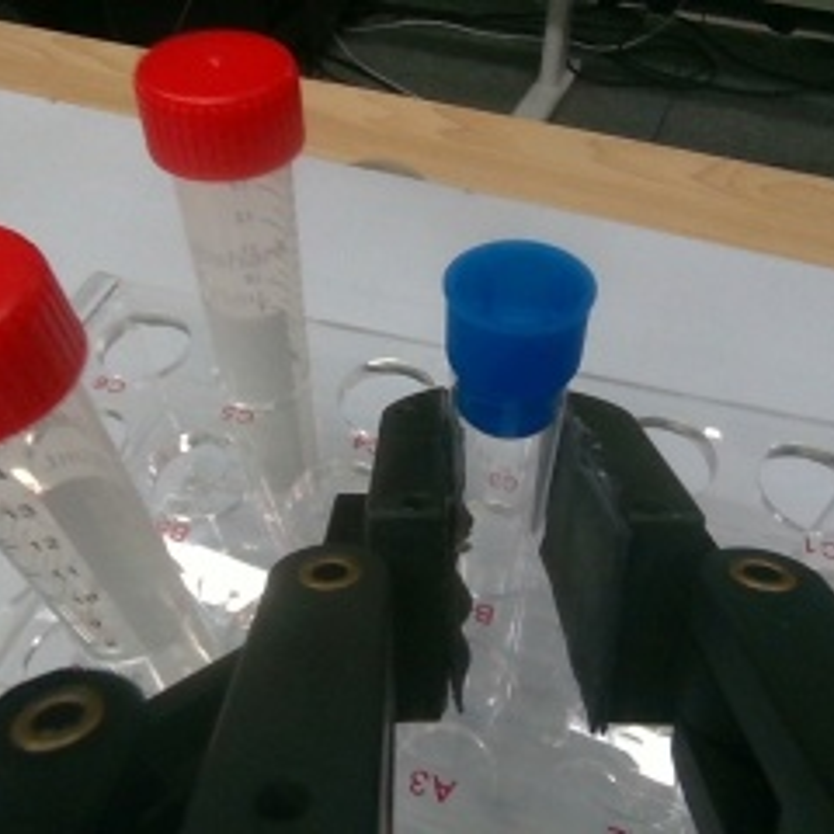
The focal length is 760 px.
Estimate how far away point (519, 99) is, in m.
1.61
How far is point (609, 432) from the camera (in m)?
0.09
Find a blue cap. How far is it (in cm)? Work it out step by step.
Position in the image: (516, 286)
Endpoints: (521, 241), (521, 436)
Apparent span = 436 - 241 = 195 px
True span ≈ 1.9 cm
Depth = focal length · true span / apparent span = 760 · 1.9 / 195 = 7.4 cm
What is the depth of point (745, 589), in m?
0.07
